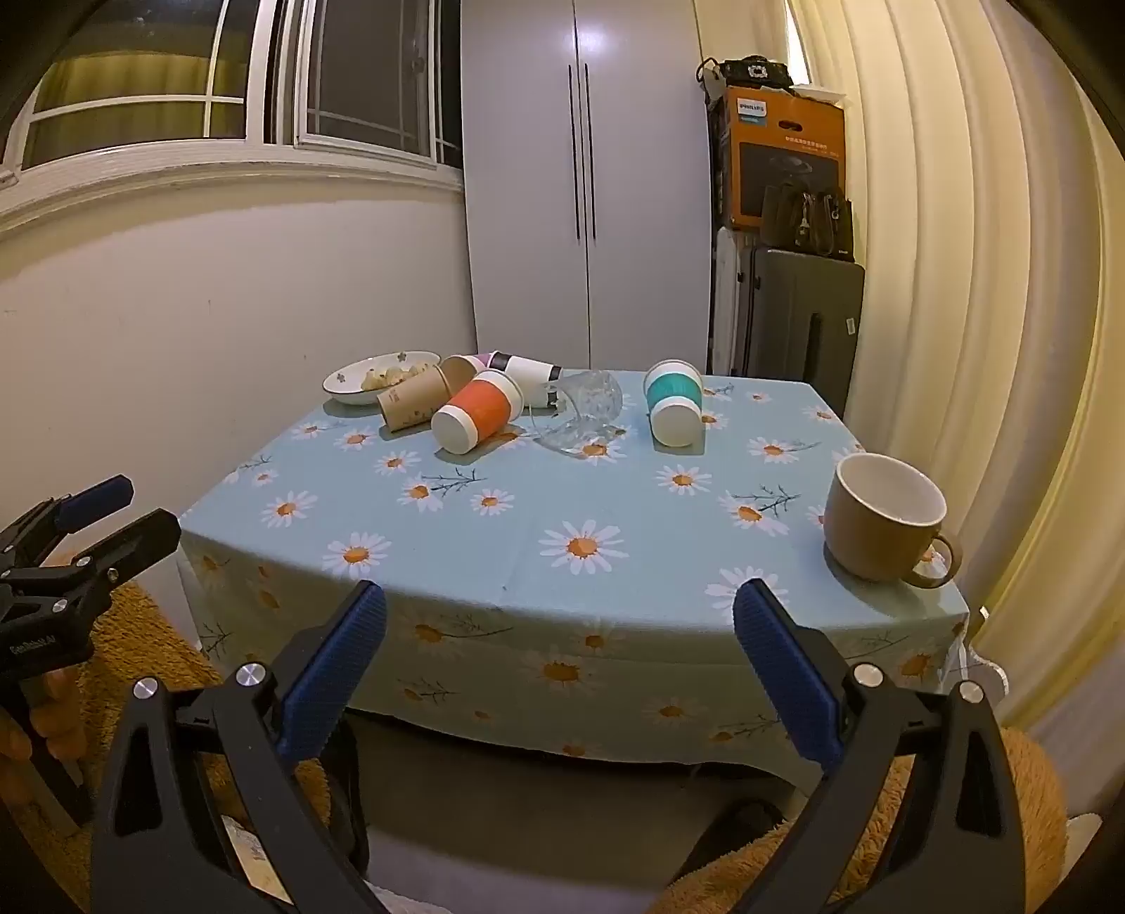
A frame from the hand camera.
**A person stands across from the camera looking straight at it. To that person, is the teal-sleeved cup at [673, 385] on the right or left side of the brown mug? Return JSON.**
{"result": "right"}

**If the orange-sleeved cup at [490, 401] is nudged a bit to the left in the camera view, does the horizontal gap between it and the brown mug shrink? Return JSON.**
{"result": "no"}

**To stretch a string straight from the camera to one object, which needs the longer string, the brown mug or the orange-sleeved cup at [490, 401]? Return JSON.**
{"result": "the orange-sleeved cup"}

